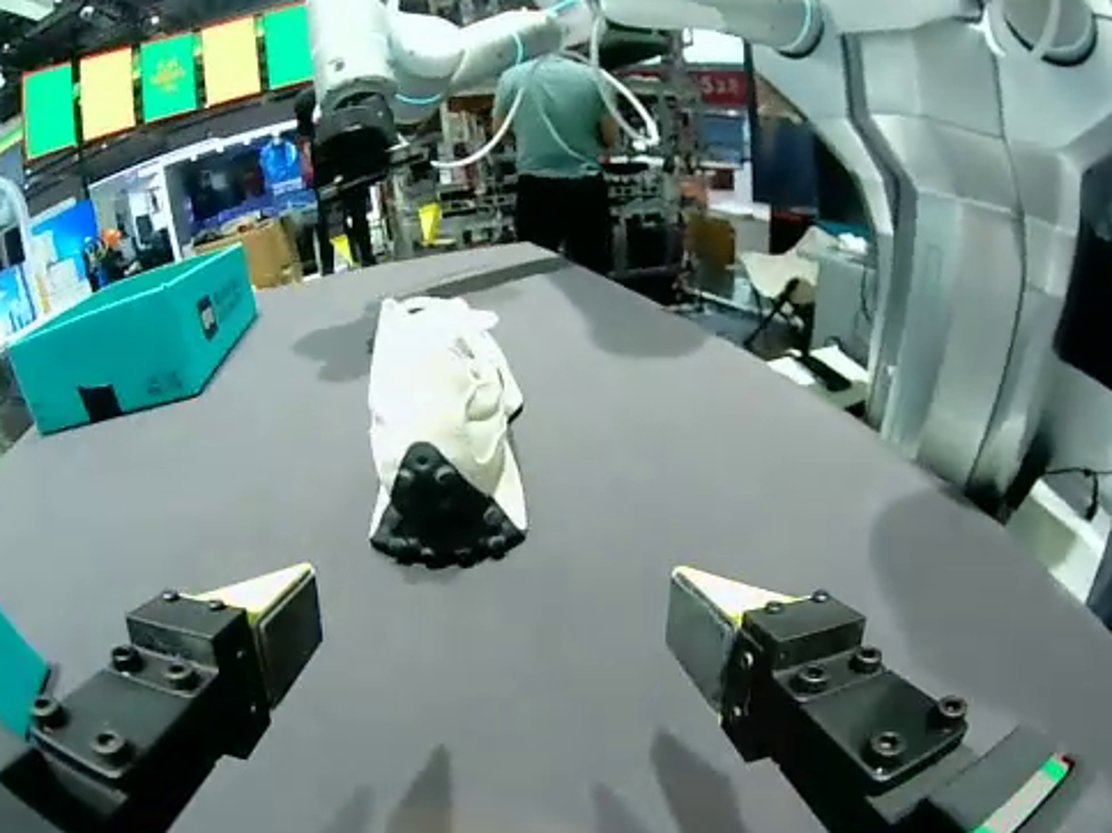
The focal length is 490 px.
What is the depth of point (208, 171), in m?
3.866
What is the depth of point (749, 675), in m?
0.067
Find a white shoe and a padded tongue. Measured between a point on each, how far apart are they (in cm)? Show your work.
White shoe: at (447, 401), depth: about 23.4 cm
Padded tongue: at (436, 523), depth: about 24.4 cm
Offset in the image plane: about 6.3 cm
Depth offset = 24.4 - 23.4 = 1.0 cm
Straight-line distance = sqrt(offset in the image plane^2 + depth offset^2) = sqrt(6.3^2 + 1.0^2) = 6.4 cm
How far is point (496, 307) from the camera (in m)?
0.693
